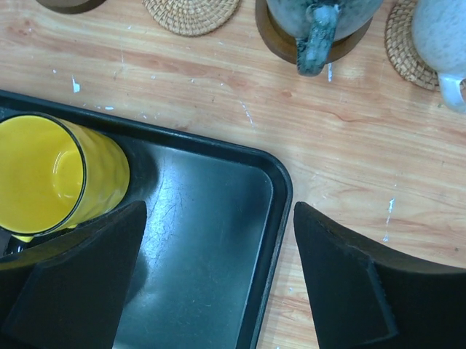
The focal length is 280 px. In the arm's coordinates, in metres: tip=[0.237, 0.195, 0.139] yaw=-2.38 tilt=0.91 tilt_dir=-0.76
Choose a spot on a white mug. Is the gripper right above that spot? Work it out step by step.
White mug: at (439, 19)
Spot straight below the gripper: (232, 198)
Error right in the image ≈ 0.156 m
Error up in the image ≈ 0.133 m
Image right, in the arm's axes = (cos(yaw), sin(yaw)) = (cos(-2.38), sin(-2.38)) = (-0.724, -0.690)
Image up, in the arm's axes = (-sin(yaw), cos(yaw)) = (0.690, -0.724)
Move = error right × image right + error up × image up = 0.156 × (-0.724, -0.690) + 0.133 × (0.690, -0.724) = (-0.021, -0.204) m
New position = tip + move = (0.237, 0.195) + (-0.021, -0.204) = (0.216, -0.009) m
Distance to move = √((-0.021)² + (-0.204)²) = 0.205 m
Lined up (within 0.02 m)? 0.205 ≥ 0.02, so no
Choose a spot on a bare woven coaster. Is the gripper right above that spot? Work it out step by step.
Bare woven coaster: at (185, 17)
Spot straight below the gripper: (232, 198)
Error right in the image ≈ -0.044 m
Error up in the image ≈ 0.174 m
Image right, in the arm's axes = (cos(yaw), sin(yaw)) = (cos(-2.38), sin(-2.38)) = (-0.724, -0.690)
Image up, in the arm's axes = (-sin(yaw), cos(yaw)) = (0.690, -0.724)
Move = error right × image right + error up × image up = -0.044 × (-0.724, -0.690) + 0.174 × (0.690, -0.724) = (0.152, -0.096) m
New position = tip + move = (0.237, 0.195) + (0.152, -0.096) = (0.389, 0.099) m
Distance to move = √(0.152² + (-0.096)²) = 0.180 m
Lined up (within 0.02 m)? 0.180 ≥ 0.02, so no
